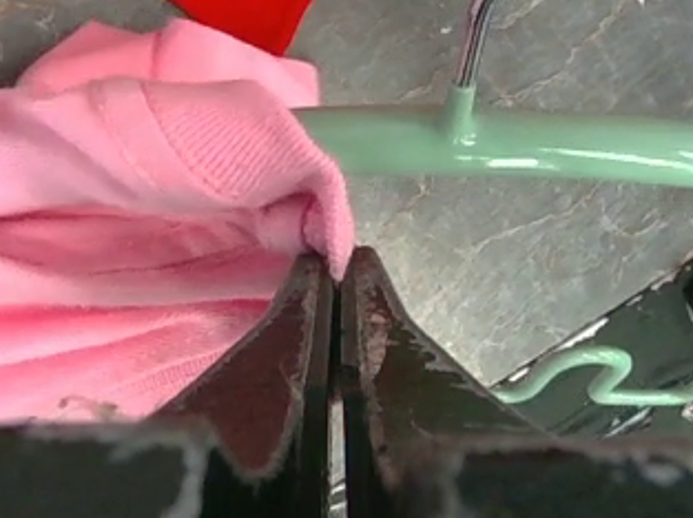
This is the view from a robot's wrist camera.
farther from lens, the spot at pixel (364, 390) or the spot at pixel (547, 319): the spot at pixel (547, 319)
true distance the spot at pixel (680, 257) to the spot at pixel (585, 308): 69 mm
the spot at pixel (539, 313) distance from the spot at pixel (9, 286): 380 mm
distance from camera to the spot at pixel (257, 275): 156 mm
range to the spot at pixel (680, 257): 516 mm
